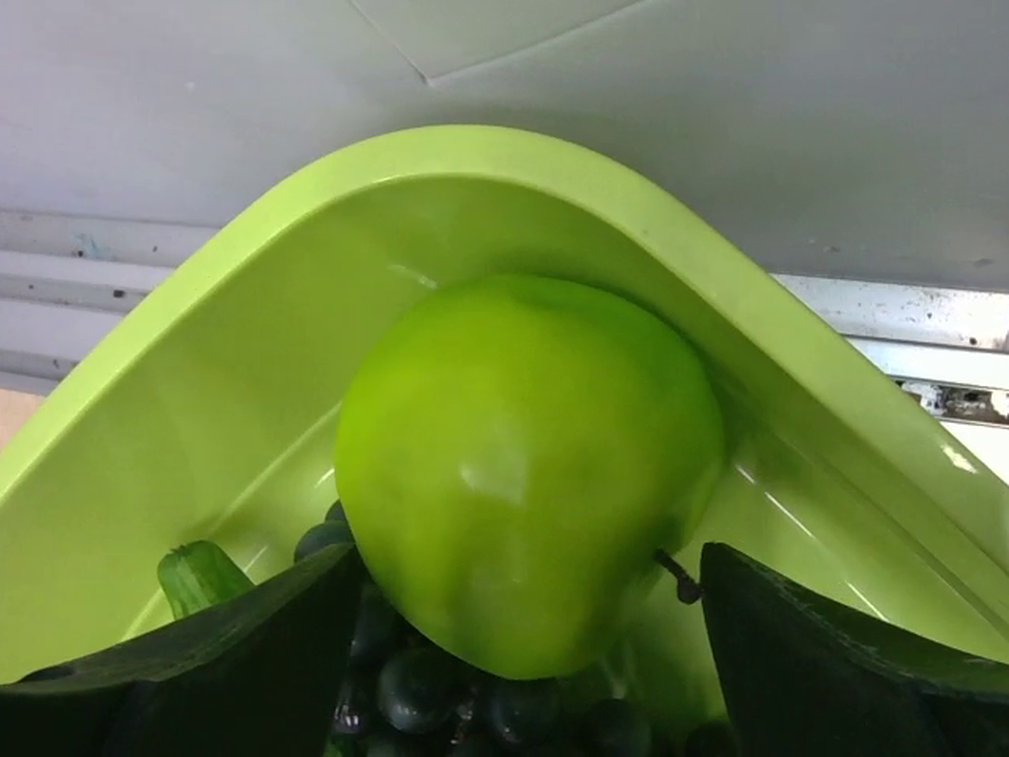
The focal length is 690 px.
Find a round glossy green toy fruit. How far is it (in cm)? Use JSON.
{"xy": [532, 442], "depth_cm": 11.1}
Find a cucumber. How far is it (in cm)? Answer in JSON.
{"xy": [202, 579], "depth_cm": 18.2}
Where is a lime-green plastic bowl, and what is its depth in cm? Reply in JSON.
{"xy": [169, 453], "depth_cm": 15.7}
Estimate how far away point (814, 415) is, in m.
0.10
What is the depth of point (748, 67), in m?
0.09
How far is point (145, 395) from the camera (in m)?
0.14
